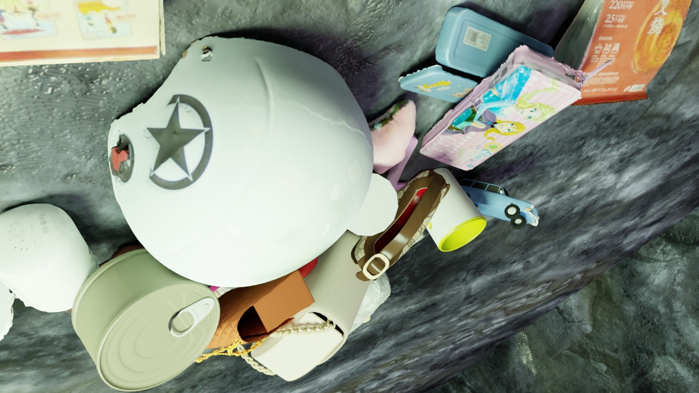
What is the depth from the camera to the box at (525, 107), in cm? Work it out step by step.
Edge pixels: (419, 151), (610, 61)
Physical size across the view: about 25.5 cm
Size in pixels = sqrt((610 - 419)^2 + (151 - 61)^2) = 211 px
Focal length: about 500 px
Depth = focal length * physical size / size in pixels = 500 * 25.5 / 211 = 60.4 cm
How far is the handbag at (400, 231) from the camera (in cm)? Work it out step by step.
Edge pixels: (440, 175), (357, 278)
Physical size across the view: about 16.8 cm
Size in pixels = sqrt((440 - 357)^2 + (278 - 175)^2) = 132 px
Depth = focal length * physical size / size in pixels = 500 * 16.8 / 132 = 63.6 cm
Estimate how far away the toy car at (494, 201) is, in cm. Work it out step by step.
Edge pixels: (460, 184), (539, 218)
Physical size across the view: about 14.2 cm
Size in pixels = sqrt((539 - 460)^2 + (218 - 184)^2) = 86 px
Depth = focal length * physical size / size in pixels = 500 * 14.2 / 86 = 82.6 cm
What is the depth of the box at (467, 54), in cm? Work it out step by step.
Edge pixels: (448, 9), (551, 57)
Physical size across the view: about 13.5 cm
Size in pixels = sqrt((551 - 448)^2 + (57 - 9)^2) = 114 px
Depth = focal length * physical size / size in pixels = 500 * 13.5 / 114 = 59.2 cm
